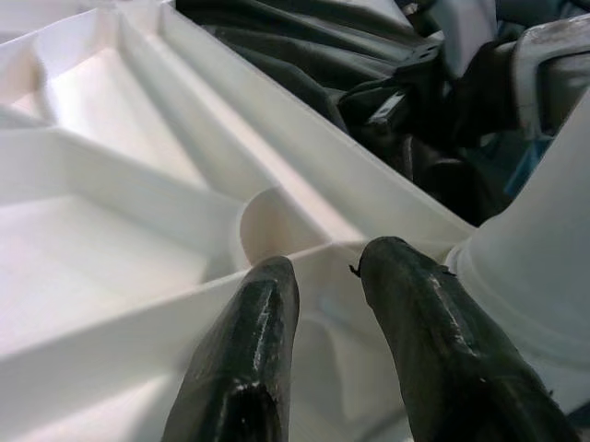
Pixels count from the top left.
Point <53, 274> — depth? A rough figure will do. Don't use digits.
one hundred twenty-one millimetres
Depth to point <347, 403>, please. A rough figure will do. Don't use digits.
one hundred two millimetres
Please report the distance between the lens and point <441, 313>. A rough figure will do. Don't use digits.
sixty-five millimetres
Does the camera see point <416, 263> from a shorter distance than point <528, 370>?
no
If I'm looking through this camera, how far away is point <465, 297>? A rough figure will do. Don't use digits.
seventy millimetres
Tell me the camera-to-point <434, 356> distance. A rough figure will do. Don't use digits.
sixty-two millimetres
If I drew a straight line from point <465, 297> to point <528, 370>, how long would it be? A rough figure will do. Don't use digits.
fifteen millimetres
